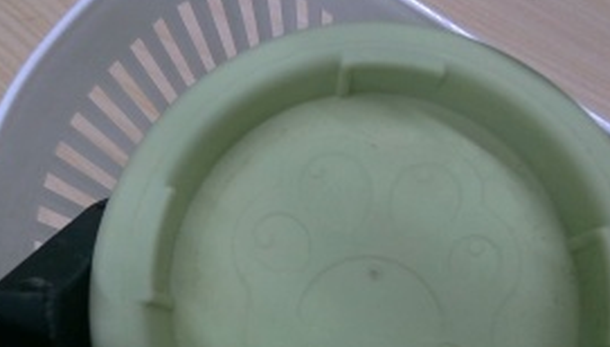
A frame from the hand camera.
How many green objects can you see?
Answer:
One
Quick one: the spot at (109, 19) nearer the lens than the pale green round dish at (381, 251)? Answer yes or no.
Answer:
No.
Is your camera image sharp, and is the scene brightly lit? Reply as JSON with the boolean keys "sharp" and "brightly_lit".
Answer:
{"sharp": false, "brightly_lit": false}
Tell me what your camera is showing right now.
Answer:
A pale green round dish or lid with a faint raised paw-print design is seen from close up, over a whitish slotted basket on a light wood-look surface, with a dark gripper part at the left edge.
Not the pixel distance, the real one: how far is the pale green round dish at (381, 251) from the spot at (257, 217)? (in m)
Answer:
The distance is about 0.020 m.
Give me the range from the camera to the spot at (158, 176). (in m)
Answer:
0.071 m from the camera.
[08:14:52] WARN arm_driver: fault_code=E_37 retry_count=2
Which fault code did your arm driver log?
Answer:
E_37
